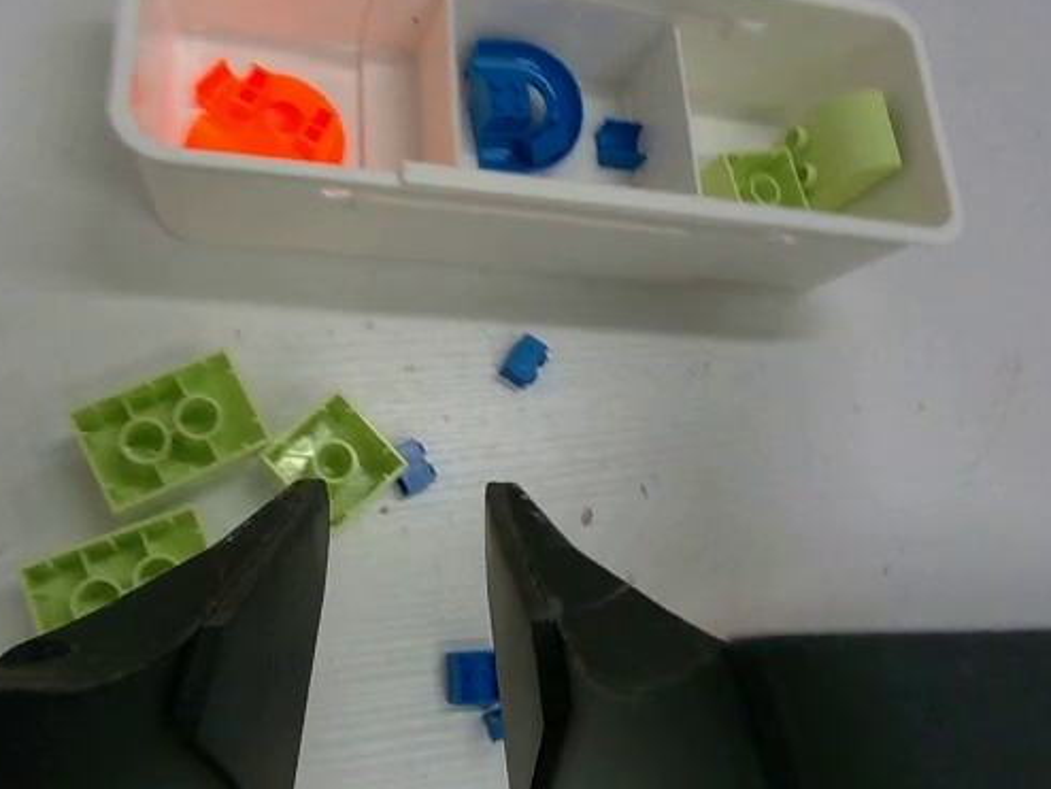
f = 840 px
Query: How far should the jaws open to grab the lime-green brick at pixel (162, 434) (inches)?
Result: 1.2 in or so.
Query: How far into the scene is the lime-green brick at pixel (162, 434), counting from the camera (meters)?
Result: 0.235 m or so.
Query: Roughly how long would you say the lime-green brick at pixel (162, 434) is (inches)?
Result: About 1.8 in, I think.
